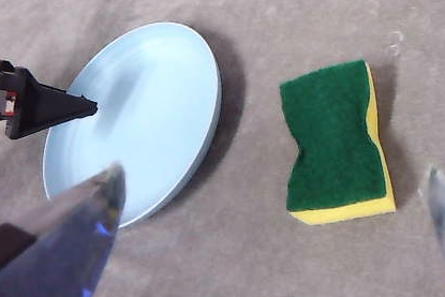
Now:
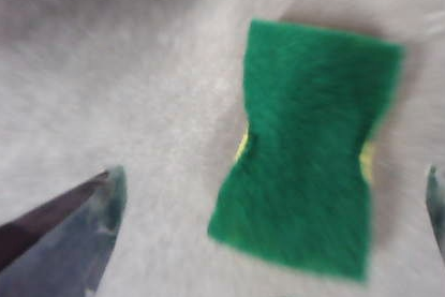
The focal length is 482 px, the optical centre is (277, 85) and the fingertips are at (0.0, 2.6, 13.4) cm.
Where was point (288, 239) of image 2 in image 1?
[333, 188]
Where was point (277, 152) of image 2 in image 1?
[313, 146]
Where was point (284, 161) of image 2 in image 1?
[318, 148]
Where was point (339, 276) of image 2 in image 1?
[369, 196]
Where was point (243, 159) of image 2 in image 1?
[297, 159]
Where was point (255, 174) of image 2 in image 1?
[305, 163]
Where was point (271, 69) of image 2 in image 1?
[297, 103]
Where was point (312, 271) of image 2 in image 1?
[352, 201]
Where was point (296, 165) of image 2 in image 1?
[325, 146]
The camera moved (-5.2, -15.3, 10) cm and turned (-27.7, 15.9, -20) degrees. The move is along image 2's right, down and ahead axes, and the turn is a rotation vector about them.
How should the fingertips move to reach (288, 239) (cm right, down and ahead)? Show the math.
Same point in image 1: (333, 188)
Lens distortion: small
Corrected for the turn = (333, 188) rotated by (27.7, -15.9, 20) degrees = (201, -58)
Parallax in y = -58 - 239 = -297 px
Pixels from centre = -58 - 85 = -143 px
Depth = (focal length × move down - pixels from centre × move ahead) / parallax = (482 × (-15.3) - (-143) × 10) / (-297) = (-7374.6 - (-1430)) / (-297) = -5944.6 / (-297) = 20.0 cm
Right of the camera = (x - centre x) × depth / focal length = (288 - 277) × 20.0 / 482 = 0.5 cm
Down from the camera = (y - centre y) × depth / focal length = (239 - 85) × 20.0 / 482 = 6.4 cm
Offset = (right, down, depth) - fingertips = (0.5, 6.4, 20.0) - (0.0, 2.6, 13.4) = (0.5, 3.8, 6.6) cm
Between the fingers? no
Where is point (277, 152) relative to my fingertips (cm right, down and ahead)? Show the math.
Same point in image 1: (313, 146)
Lens distortion: small
Corrected for the turn = (313, 146) rotated by (27.7, -15.9, 20) degrees = (195, -108)
Parallax in y = -108 - 152 = -260 px
Pixels from centre = -108 - 85 = -193 px
Depth = (focal length × move down - pixels from centre × move ahead) / parallax = (482 × (-15.3) - (-193) × 10) / (-260) = (-7374.6 - (-1930)) / (-260) = -5444.6 / (-260) = 20.9 cm
Right of the camera = (x - centre x) × depth / focal length = (277 - 277) × 20.9 / 482 = 0.0 cm
Down from the camera = (y - centre y) × depth / focal length = (152 - 85) × 20.9 / 482 = 2.9 cm
Offset = (right, down, depth) - fingertips = (0.0, 2.9, 20.9) - (0.0, 2.6, 13.4) = (0.0, 0.3, 7.5) cm
Between the fingers? no
